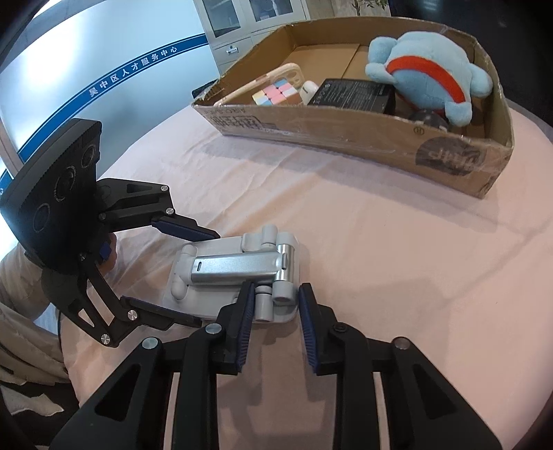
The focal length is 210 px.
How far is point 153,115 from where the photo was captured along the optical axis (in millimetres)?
1144

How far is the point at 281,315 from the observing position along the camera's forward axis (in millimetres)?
118

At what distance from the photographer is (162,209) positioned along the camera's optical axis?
147mm

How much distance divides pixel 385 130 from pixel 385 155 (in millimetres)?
36

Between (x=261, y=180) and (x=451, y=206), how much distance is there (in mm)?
203

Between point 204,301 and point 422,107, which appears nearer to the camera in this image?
point 204,301

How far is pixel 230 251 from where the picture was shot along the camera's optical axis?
14.8cm

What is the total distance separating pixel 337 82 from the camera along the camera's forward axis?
0.766 feet

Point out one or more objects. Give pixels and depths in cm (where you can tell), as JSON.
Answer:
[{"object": "pastel cube", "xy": [272, 93], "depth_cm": 24.9}, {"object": "black flat package", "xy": [356, 92], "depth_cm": 21.1}, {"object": "blue plush toy", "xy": [425, 69]}, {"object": "folded phone stand", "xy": [238, 273], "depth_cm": 12.3}, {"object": "phone case", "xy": [286, 69], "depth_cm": 24.3}, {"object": "open cardboard box", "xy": [345, 135], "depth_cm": 20.1}]

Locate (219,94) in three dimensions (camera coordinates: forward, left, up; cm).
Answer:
(30.5, 9.9, 22.3)

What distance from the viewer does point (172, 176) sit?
0.976ft

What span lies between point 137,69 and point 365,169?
149.7 cm

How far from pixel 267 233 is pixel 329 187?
9.0 cm

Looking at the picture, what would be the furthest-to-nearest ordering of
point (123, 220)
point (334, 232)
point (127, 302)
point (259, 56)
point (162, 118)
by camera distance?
point (162, 118), point (259, 56), point (334, 232), point (123, 220), point (127, 302)

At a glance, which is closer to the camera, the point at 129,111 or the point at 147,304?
the point at 147,304

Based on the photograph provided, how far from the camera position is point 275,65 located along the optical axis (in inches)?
14.83

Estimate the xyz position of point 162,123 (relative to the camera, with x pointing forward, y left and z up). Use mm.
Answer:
(624, 415, 369)

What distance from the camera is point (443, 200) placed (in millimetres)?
160
